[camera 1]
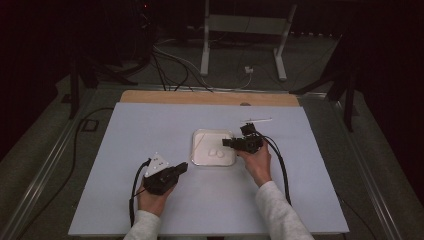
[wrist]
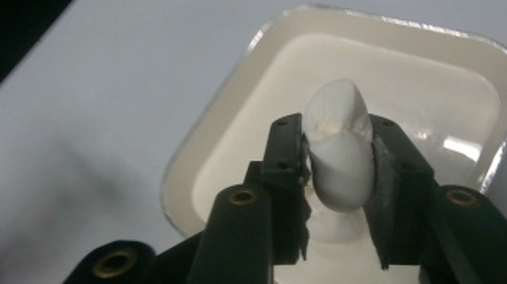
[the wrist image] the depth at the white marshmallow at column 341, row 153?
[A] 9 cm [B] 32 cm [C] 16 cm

A

